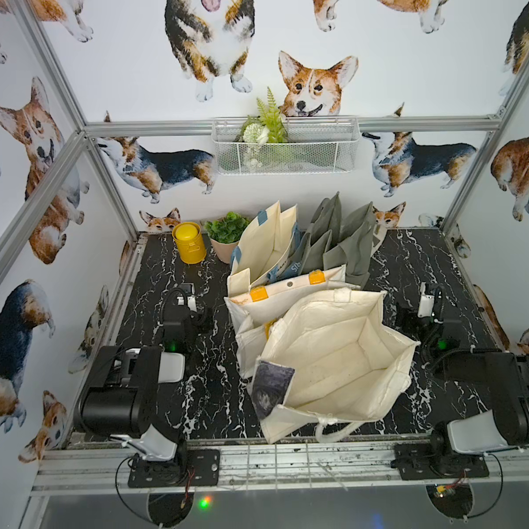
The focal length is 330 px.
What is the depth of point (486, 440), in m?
0.553
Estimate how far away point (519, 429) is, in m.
0.443
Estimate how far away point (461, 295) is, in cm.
106.2
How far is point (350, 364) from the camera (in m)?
0.900
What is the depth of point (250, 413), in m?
0.830
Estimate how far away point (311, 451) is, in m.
0.788
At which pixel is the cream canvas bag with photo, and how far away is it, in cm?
(334, 363), 91.0 cm
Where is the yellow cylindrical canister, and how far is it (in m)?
(188, 235), 1.070 m
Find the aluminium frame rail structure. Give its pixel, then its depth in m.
(318, 467), 0.765 m
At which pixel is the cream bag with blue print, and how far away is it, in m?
(269, 243), 1.094 m
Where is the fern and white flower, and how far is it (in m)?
(271, 127), 0.836 m
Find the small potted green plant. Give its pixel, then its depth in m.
(224, 232), 1.046 m
